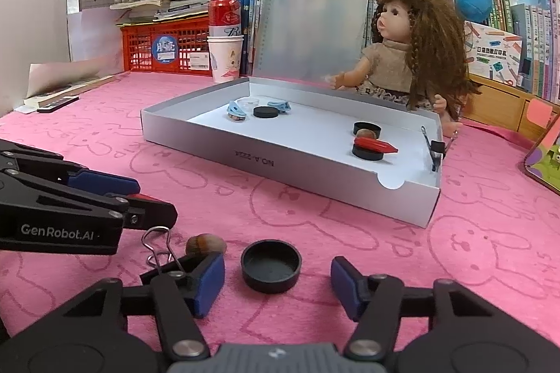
From the lens, the black round cap at (x=271, y=264) is about 0.163m away.
The straight-line distance between the black disc at (x=264, y=112) and the black round cap at (x=271, y=264) is 0.266m.
The estimated width of the black round cap at (x=271, y=264) is 0.032m.
